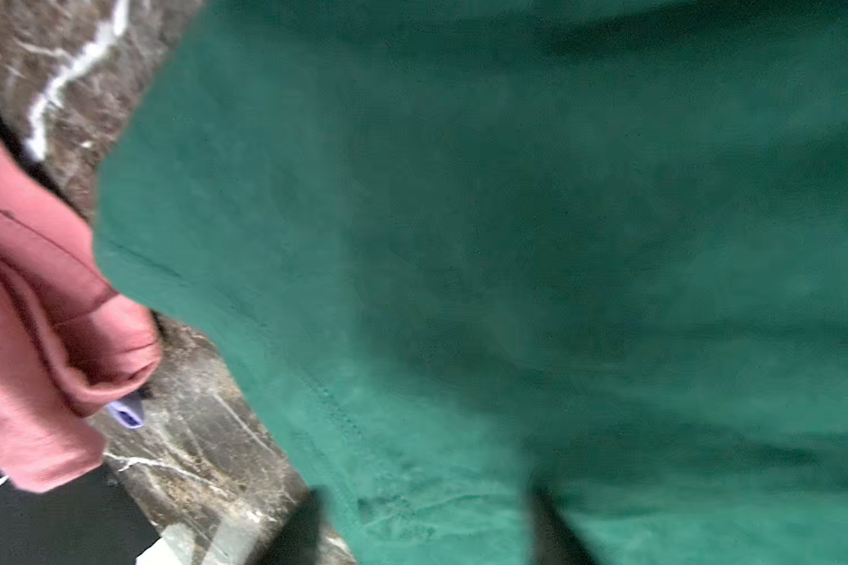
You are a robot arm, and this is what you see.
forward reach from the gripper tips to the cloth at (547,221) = 8 millimeters
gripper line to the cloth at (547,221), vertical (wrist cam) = 66 millimeters up
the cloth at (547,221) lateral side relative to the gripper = right
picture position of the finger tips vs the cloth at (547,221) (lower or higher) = lower
